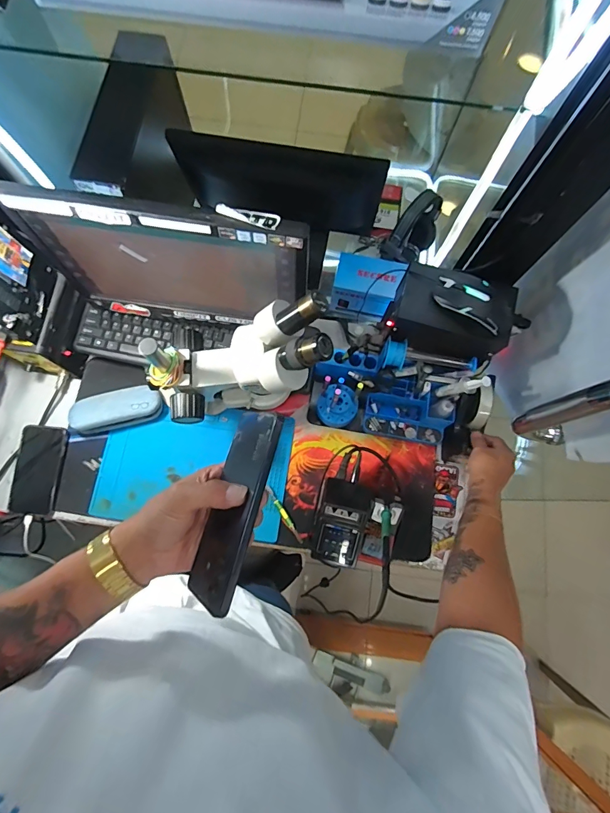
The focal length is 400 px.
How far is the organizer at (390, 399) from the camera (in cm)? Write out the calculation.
Edge pixels: (312, 375), (492, 405)
True span across the view ≈ 32.0 cm
Apparent span = √((492 − 312)² + (405 − 375)²) = 182 px
Depth = focal length × true span / apparent span = 400 × 32.0 / 182 = 70.3 cm
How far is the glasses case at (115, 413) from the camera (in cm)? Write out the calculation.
Edge pixels: (67, 422), (162, 398)
True span across the view ≈ 18.2 cm
Apparent span = √((162 − 67)² + (422 − 398)²) = 98 px
Depth = focal length × true span / apparent span = 400 × 18.2 / 98 = 74.3 cm
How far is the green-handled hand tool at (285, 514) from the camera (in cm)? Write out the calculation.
Edge pixels: (266, 485), (301, 543)
True span across the view ≈ 12.1 cm
Apparent span = √((301 − 266)² + (543 − 485)²) = 68 px
Depth = focal length × true span / apparent span = 400 × 12.1 / 68 = 71.2 cm
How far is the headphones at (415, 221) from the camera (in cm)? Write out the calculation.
Edge pixels: (437, 193), (389, 260)
True span across the view ≈ 19.8 cm
Apparent span = √((437 − 389)² + (260 − 193)²) = 82 px
Depth = focal length × true span / apparent span = 400 × 19.8 / 82 = 96.6 cm
